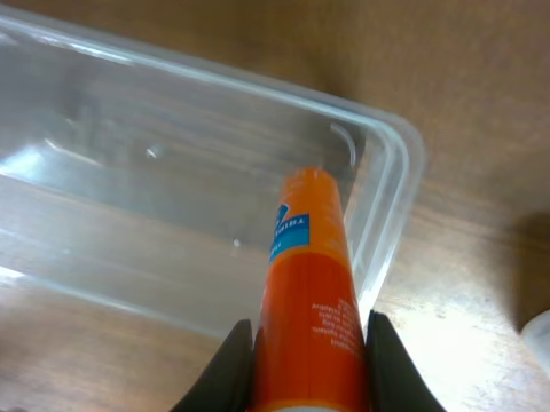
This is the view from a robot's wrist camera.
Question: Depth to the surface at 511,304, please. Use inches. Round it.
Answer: 11

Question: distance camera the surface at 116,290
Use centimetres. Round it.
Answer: 32

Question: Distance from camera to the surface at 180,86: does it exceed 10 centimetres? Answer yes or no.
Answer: Yes

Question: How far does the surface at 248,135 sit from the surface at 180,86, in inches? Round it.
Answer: 2

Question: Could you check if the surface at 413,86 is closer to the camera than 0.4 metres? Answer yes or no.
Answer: Yes

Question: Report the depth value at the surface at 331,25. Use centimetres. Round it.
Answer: 24

